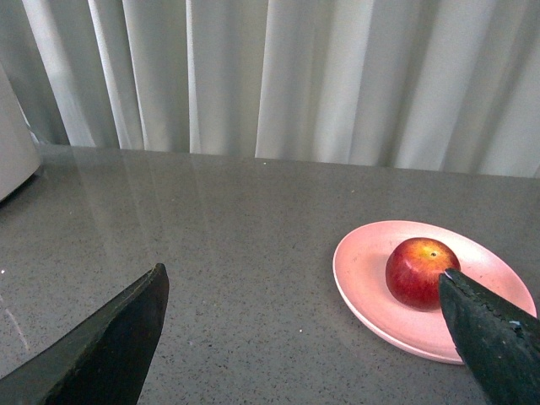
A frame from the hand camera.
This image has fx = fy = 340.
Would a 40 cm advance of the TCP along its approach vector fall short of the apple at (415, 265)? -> Nope.
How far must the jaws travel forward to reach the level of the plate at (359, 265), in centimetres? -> 27.2 cm.
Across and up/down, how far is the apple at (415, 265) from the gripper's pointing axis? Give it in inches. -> 5.9 in to the right, then 6.5 in down.
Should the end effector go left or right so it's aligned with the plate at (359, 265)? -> Right.
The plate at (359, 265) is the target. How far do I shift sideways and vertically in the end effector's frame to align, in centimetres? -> 11.1 cm to the right, then 22.1 cm down.
